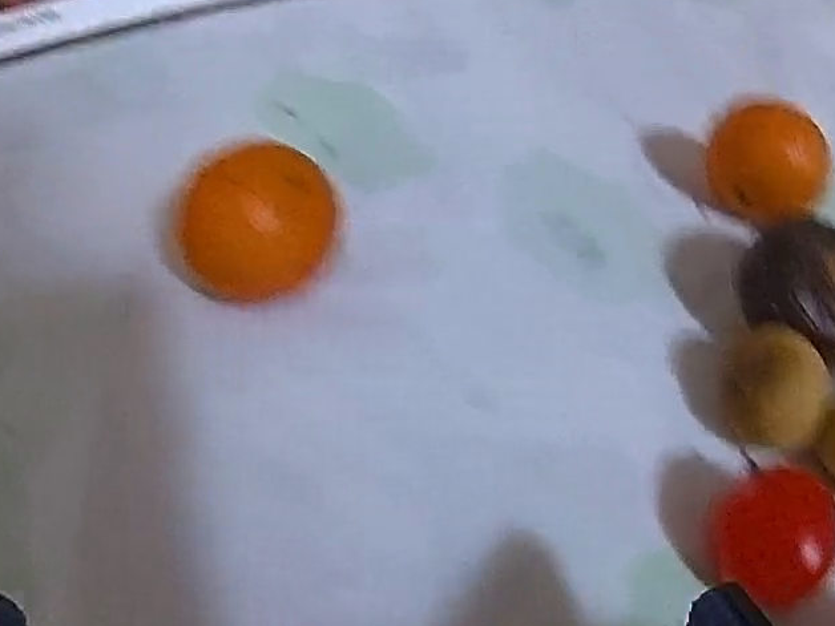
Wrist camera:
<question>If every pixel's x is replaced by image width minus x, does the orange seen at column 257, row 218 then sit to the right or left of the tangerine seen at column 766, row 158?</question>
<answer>right</answer>
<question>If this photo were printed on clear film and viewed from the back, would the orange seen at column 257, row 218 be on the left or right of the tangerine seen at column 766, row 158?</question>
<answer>right</answer>
